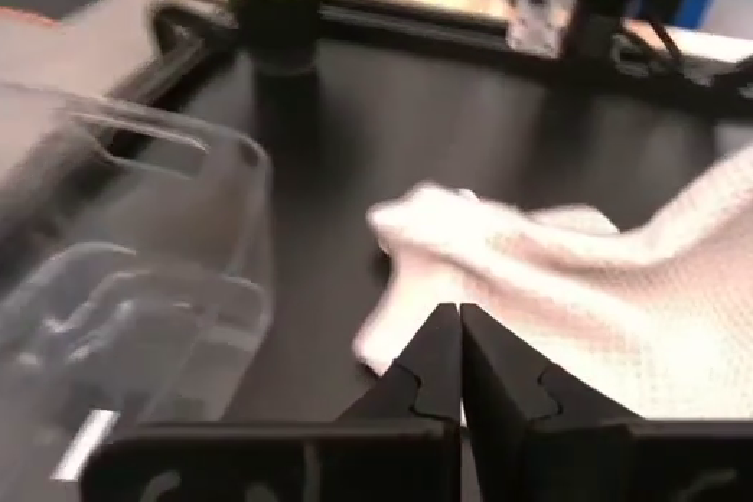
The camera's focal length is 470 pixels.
- Can you say whether moving the gripper left would take it away from the white towel at (661, 306)?
A: No B: Yes
- B: Yes
- Which direction, right or left, would a robot push the small potted plant to get it to the white towel at (661, 306)?
A: right B: left
- A: right
- In the camera image, is the small potted plant up or down from the white towel at (661, 306)?
A: down B: up
- B: up
